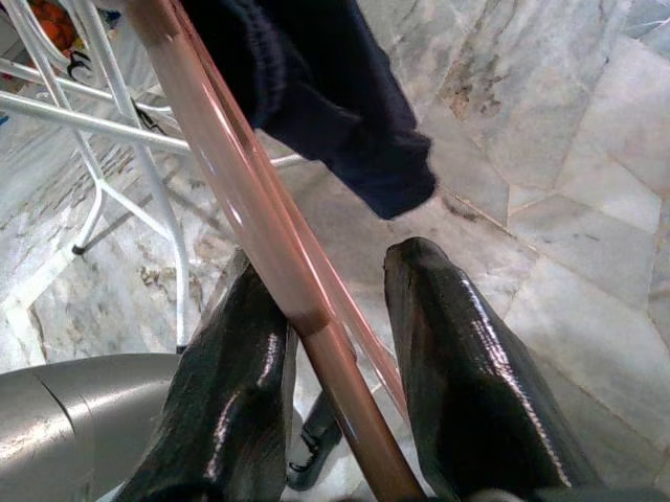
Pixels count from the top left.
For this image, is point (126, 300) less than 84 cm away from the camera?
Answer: nope
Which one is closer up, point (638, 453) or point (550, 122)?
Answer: point (638, 453)
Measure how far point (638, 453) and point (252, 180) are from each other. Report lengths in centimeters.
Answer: 80.5 cm
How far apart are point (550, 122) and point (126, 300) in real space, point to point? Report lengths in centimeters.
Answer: 108.8 cm
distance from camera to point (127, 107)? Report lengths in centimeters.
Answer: 69.2 cm
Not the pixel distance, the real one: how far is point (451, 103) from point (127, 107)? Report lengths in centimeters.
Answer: 68.5 cm
